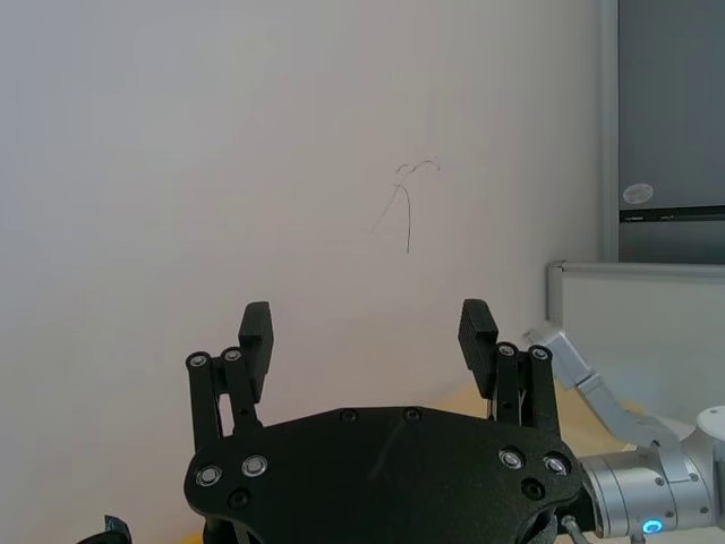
depth reading for pixel (469, 196) ... 31.4 inches.
pixel (80, 375) camera depth ... 17.5 inches.
pixel (74, 393) depth from viewpoint ... 17.4 inches.
pixel (181, 278)/pixel (438, 455) closer to camera ... Pixel (438, 455).
closest to lens, pixel (681, 217) or pixel (159, 428) ... Pixel (159, 428).
